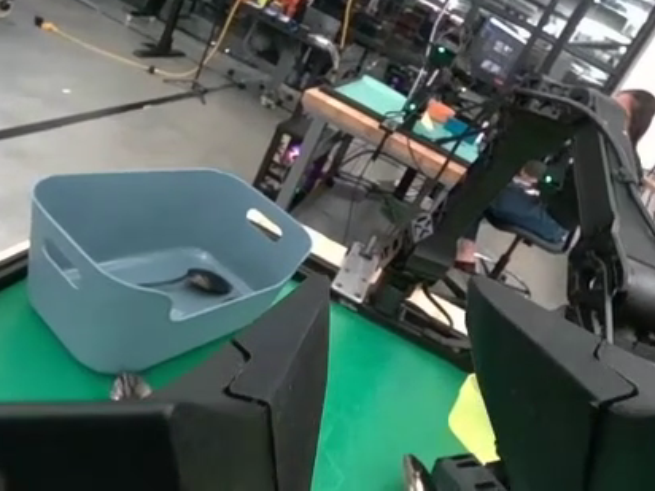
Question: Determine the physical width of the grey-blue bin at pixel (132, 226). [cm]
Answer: 27.1 centimeters

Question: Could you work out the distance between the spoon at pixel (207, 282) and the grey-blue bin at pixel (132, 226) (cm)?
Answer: 10.8 centimeters

